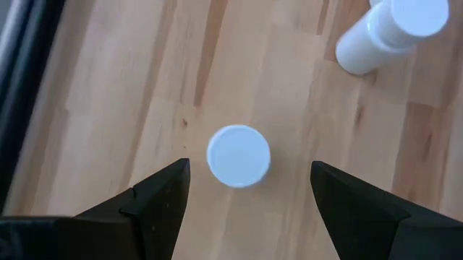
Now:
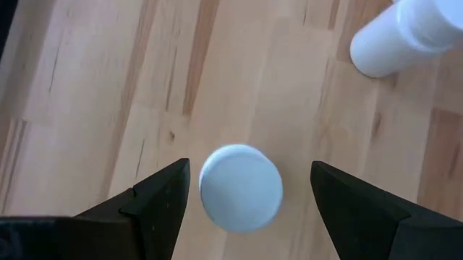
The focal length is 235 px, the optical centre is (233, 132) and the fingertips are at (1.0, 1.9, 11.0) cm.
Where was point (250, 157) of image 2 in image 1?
[246, 134]
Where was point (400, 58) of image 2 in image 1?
[375, 58]
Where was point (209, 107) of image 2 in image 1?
[216, 99]
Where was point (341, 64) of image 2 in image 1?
[328, 63]
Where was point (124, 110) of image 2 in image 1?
[145, 102]
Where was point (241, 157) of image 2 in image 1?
[240, 134]
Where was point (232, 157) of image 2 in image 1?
[232, 134]
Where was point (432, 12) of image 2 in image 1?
[392, 22]
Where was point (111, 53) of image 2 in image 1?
[136, 54]
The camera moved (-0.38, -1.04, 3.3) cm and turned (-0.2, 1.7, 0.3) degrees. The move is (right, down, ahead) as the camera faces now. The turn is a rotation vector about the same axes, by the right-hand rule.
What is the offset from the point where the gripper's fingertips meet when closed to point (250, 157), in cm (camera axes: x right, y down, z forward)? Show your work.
Match in image 1: (246, 134)
Lens distortion: small
With the camera's turn undone = (246, 134) rotated by (0.2, -1.7, -0.3) degrees = (239, 133)
Parallax in y = 133 - 157 = -24 px
Pixels from centre = 133 - 132 = 1 px
Depth = (focal length * move down - pixels from centre * move ahead) / parallax = (235 * (-1.04) - 1 * 3.3) / (-24) = (-244.4 - 3.3) / (-24) = -247.7 / (-24) = 10.3 cm
Right of the camera = (x - centre x) * depth / focal length = (250 - 233) * 10.3 / 235 = 0.7 cm
Down from the camera = (y - centre y) * depth / focal length = (157 - 132) * 10.3 / 235 = 1.1 cm
From the fingertips = (right, down, depth) - fingertips = (0.7, 1.1, 10.3) - (1.0, 1.9, 11.0) = (-0.3, -0.8, -0.7) cm
Between the fingers? yes
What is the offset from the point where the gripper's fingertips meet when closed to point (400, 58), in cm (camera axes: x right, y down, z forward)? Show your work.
Match in image 1: (375, 58)
Lens distortion: small
With the camera's turn undone = (375, 58) rotated by (0.2, -1.7, -0.3) degrees = (365, 58)
Parallax in x = 365 - 400 = -35 px
Pixels from centre = 365 - 233 = 132 px
Depth = (focal length * move right - pixels from centre * move ahead) / parallax = (235 * (-0.38) - 132 * 3.3) / (-35) = (-89.3 - 435.6) / (-35) = -524.9 / (-35) = 15.0 cm
Right of the camera: about 10.8 cm
Down from the camera: about -4.8 cm
From the fingertips = (right, down, depth) - fingertips = (10.8, -4.8, 15.0) - (1.0, 1.9, 11.0) = (9.8, -6.7, 4.0) cm
Between the fingers? no
